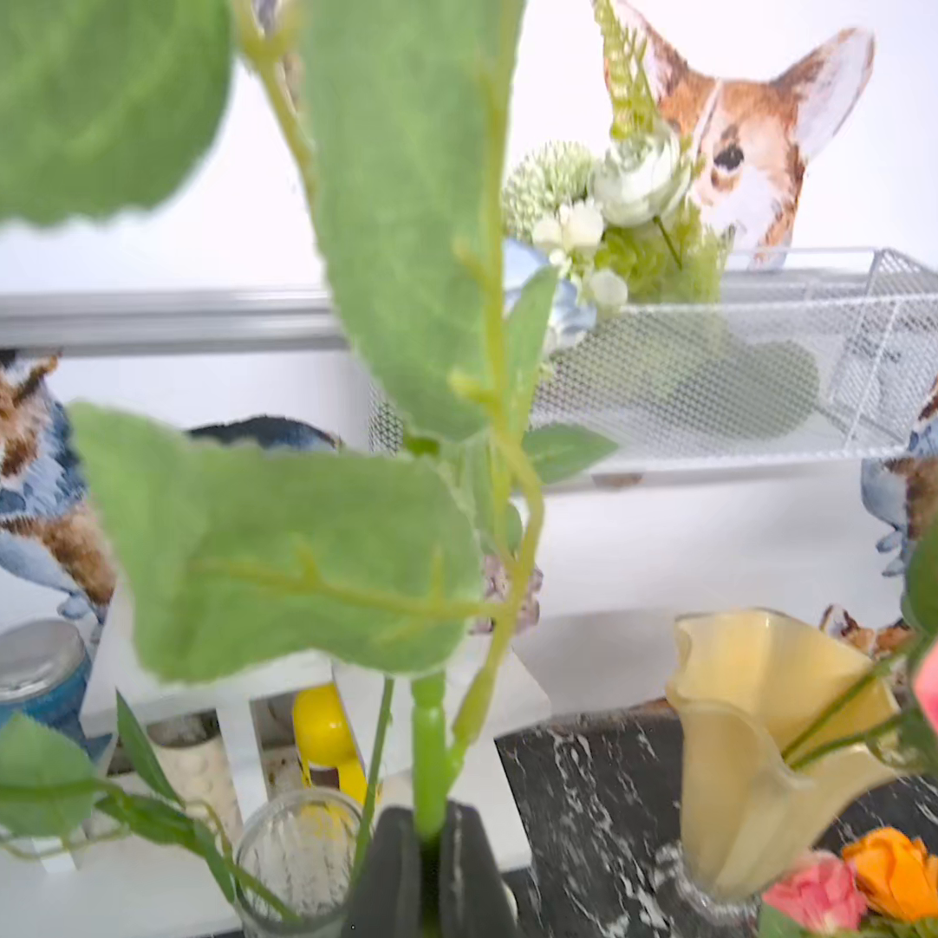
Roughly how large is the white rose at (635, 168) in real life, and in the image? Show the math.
Physical size ≈ 4.1 cm
Edges: (623, 142), (657, 216)
Apparent size = sqrt((657 - 623)^2 + (216 - 142)^2) = 81 px
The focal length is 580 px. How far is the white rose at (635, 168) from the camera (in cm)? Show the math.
Depth = focal length * physical size / apparent size = 580 * 4.1 / 81 = 29.4 cm
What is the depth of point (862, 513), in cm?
59.2
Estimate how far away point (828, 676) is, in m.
0.40
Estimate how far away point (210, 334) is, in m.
0.42
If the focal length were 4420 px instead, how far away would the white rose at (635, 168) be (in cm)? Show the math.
Depth = focal length * physical size / apparent size = 4420 * 4.1 / 81 = 223.7 cm
